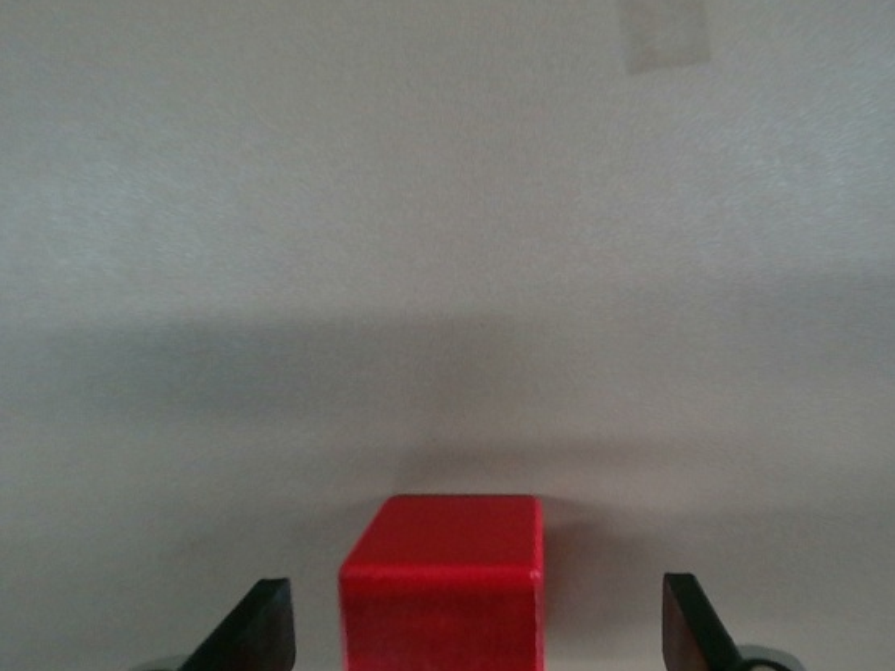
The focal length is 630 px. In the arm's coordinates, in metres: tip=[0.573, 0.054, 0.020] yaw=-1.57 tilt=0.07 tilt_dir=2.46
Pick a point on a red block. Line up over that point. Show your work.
Red block: pixel (439, 612)
Spot straight below the gripper: (481, 588)
Offset right in the image ≈ -0.008 m
Offset up in the image ≈ 0.004 m
Image right, in the arm's axes = (cos(yaw), sin(yaw)) = (cos(-1.57), sin(-1.57)) = (0.001, -1.000)
Image up, in the arm's axes = (-sin(yaw), cos(yaw)) = (1.000, 0.001)
Move = offset right · image right + offset up · image up = -0.008 · (0.001, -1.000) + 0.004 · (1.000, 0.001) = (0.004, 0.008) m
Target = tip + move = (0.573, 0.054) + (0.004, 0.008) = (0.577, 0.062) m
Length of the move = √(0.004² + 0.008²) = 0.009 m
Lined up before the move (within 0.02 m)? 0.009 < 0.02, so yes
